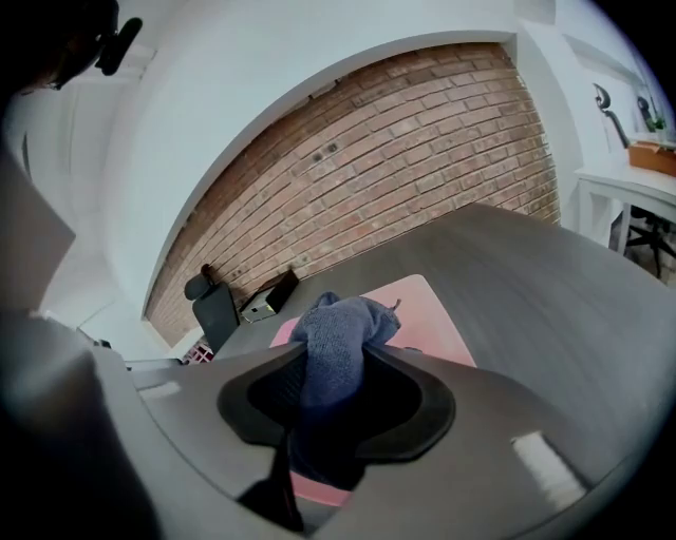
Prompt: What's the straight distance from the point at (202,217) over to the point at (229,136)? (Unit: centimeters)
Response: Close to 55.8 cm.

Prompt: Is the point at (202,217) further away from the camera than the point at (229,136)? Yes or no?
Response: Yes.

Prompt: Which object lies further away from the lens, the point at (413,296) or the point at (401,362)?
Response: The point at (413,296), by depth.

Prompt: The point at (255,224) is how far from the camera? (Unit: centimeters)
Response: The point at (255,224) sits about 73.2 cm away.

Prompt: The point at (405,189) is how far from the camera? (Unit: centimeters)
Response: Looks like 56.1 cm.

